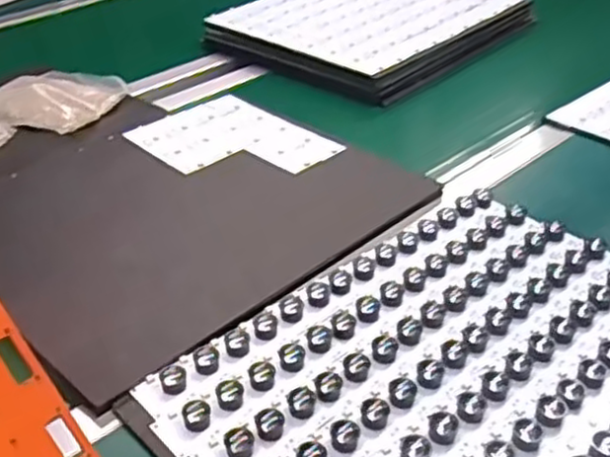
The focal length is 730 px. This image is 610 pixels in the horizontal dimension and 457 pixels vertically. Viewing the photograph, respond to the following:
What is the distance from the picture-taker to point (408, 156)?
5.985 ft

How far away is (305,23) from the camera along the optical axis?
1.223 meters

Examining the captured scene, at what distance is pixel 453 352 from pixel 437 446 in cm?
9.8

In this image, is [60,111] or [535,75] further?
[535,75]

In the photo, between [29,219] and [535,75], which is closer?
[29,219]

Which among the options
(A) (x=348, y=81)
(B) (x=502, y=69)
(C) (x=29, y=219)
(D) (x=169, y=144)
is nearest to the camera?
(C) (x=29, y=219)

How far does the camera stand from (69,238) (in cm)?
78.3

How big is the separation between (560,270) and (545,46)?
1389mm

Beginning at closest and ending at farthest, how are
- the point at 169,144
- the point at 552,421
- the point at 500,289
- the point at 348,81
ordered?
the point at 552,421
the point at 500,289
the point at 169,144
the point at 348,81

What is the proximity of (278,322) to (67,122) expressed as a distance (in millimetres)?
470

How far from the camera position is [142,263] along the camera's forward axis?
77.3cm

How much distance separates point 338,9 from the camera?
4.262 ft

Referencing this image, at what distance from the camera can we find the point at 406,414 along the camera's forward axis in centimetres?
57.5

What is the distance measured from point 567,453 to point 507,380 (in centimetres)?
7.3

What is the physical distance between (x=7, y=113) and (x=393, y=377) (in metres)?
0.657

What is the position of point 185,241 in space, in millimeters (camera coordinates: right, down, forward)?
(-132, 14, 790)

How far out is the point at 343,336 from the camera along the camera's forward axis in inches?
25.26

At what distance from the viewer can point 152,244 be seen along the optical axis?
0.790m

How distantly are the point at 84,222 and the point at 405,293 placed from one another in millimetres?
365

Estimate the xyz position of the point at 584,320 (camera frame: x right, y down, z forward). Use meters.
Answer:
(0.247, 0.082, 0.667)

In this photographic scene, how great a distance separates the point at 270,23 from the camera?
1.206 m

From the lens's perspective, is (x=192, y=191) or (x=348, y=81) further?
(x=348, y=81)

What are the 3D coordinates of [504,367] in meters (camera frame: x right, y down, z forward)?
(0.162, 0.114, 0.606)
